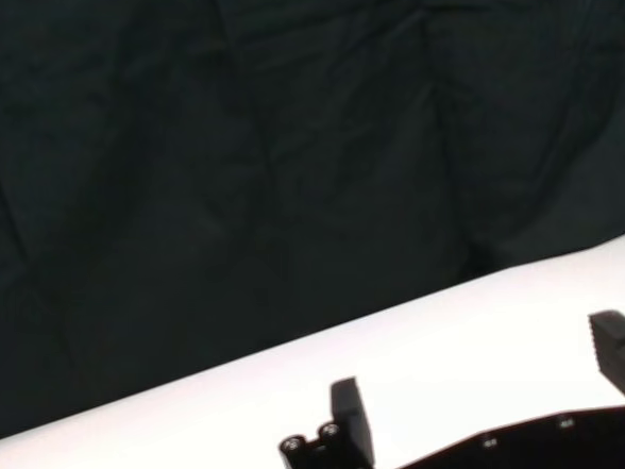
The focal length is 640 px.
- What distance is the surface at (14, 176) from the camera at?
- 496 mm, roughly.
- Am I right that the surface at (90, 258) is closer to the camera than the surface at (401, 458), or not?
- no
- 300 mm — is the surface at (571, 11) closer than that to the camera?
- no
- Let me know the depth of the surface at (466, 404).
- 404 mm from the camera.
